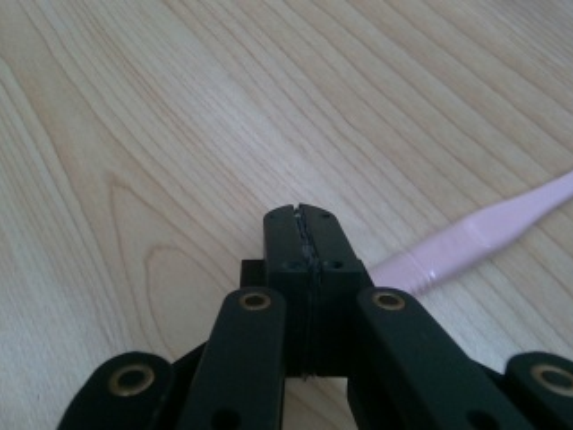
The toothbrush at pixel x=511, y=215 sits 120 mm from the camera.
In this photo, of point x=314, y=368 and point x=133, y=147, the more distant one is point x=133, y=147.
Point x=439, y=115 has a depth from the camera of 133 mm.
Seen from the camera, point x=468, y=36 lies at a depth of 144 mm.
Out of point x=18, y=378 and point x=140, y=128, closest to the camera is point x=18, y=378.
From where the picture was taken, point x=312, y=189 is about 126 mm away.
